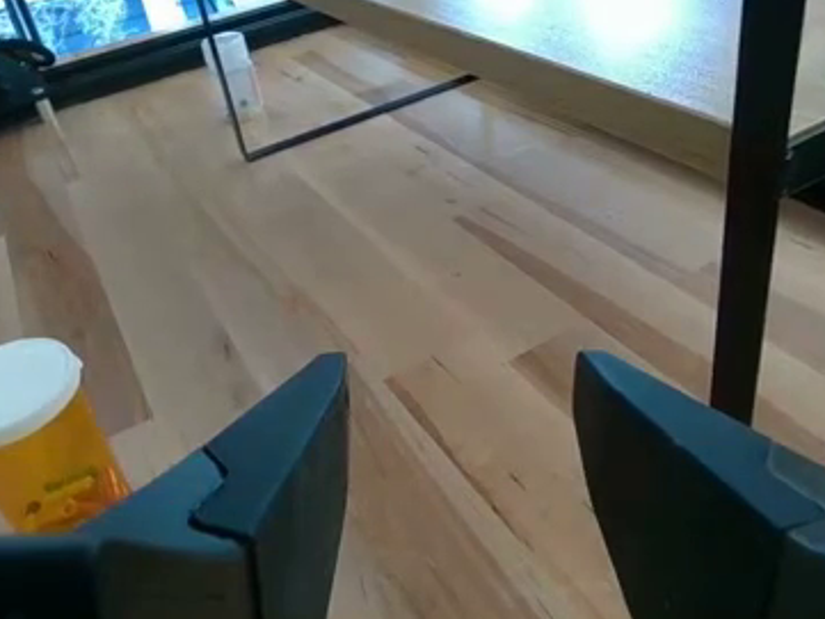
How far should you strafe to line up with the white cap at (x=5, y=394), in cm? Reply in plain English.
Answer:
To be in line with the white cap at (x=5, y=394), the fingertips should slide 13.5 cm to the left.
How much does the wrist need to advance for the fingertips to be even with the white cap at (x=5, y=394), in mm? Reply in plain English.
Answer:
To be level with the white cap at (x=5, y=394), the gripper must still advance 104 mm.
